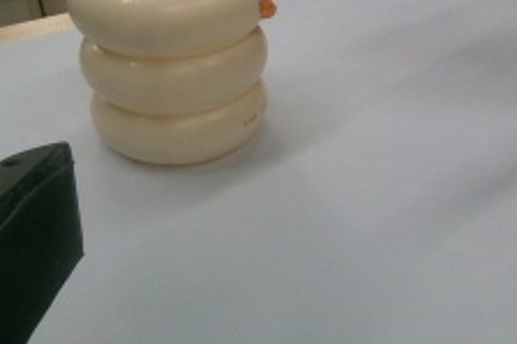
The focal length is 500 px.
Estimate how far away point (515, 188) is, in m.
0.264
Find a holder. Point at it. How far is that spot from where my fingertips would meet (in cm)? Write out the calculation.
Where the fingertips would meet: pixel (308, 160), depth ≈ 11.4 cm
Holder: pixel (169, 58), depth ≈ 24.1 cm
Forward = object depth - fingertip depth = 24.1 - 11.4 = 12.7 cm
Right of the fingertips ≈ -5.6 cm
Down from the fingertips ≈ -4.0 cm
Straight-line distance = √(forward² + right² + down²) = √(12.7² + (-5.6)² + (-4.0)²) = 14.4 cm
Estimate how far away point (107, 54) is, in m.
0.247
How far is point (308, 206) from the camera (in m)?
0.252
